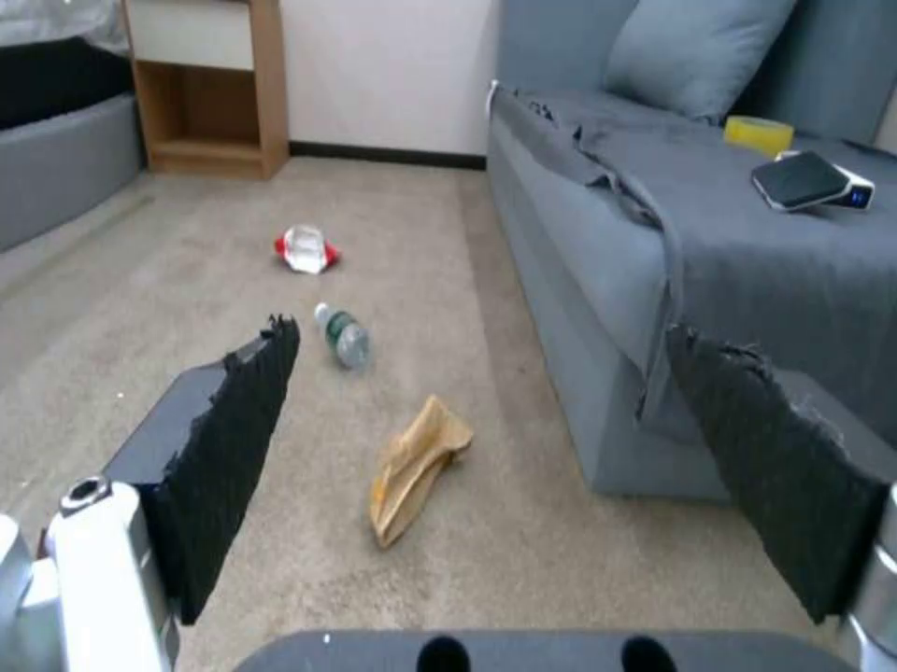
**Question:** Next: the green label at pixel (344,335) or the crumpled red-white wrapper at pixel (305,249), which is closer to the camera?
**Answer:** Should be the green label.

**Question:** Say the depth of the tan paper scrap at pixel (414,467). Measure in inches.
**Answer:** Estimated at 24.0 in.

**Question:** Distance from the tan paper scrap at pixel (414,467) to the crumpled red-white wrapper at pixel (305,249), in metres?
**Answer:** Around 0.651 m.

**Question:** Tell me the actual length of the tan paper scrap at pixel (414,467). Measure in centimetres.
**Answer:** My estimate is 17.9 cm.

